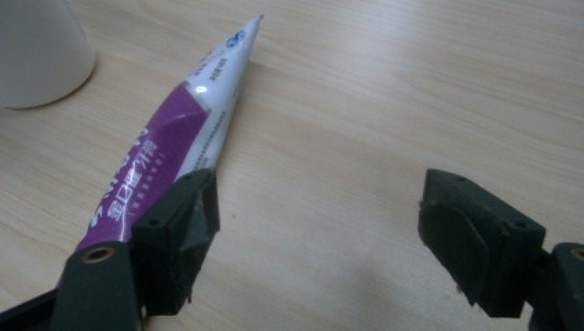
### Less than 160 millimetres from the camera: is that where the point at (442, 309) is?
yep

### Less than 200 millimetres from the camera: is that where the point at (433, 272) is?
yep

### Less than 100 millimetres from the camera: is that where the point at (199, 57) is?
nope

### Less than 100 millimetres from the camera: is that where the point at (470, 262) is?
yep

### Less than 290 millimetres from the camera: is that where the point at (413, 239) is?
yep

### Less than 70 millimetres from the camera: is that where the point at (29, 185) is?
nope

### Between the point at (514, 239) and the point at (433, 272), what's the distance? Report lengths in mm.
roughly 77 millimetres

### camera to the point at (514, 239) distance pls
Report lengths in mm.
roughly 62 millimetres

